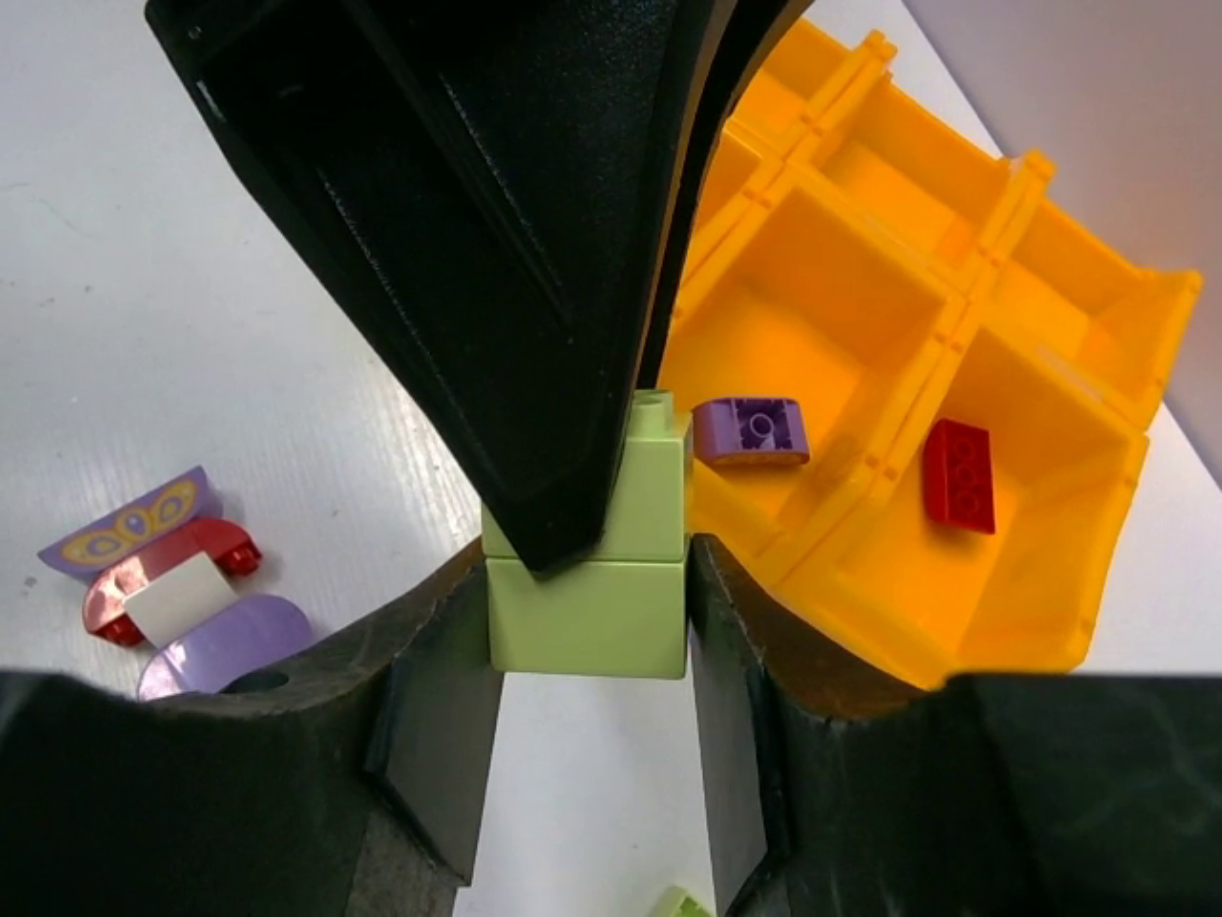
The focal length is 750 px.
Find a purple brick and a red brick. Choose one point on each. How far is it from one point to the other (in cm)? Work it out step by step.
Purple brick: at (751, 430), depth ≈ 38.7 cm
Red brick: at (959, 474), depth ≈ 41.9 cm
Difference across the image ≈ 12.5 cm
Depth difference = 41.9 - 38.7 = 3.2 cm
Distance = √(difference across the image² + depth difference²) = √(12.5² + 3.2²) = 12.9 cm
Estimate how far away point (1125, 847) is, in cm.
2.9
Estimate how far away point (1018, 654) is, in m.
0.35
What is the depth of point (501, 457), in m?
0.11
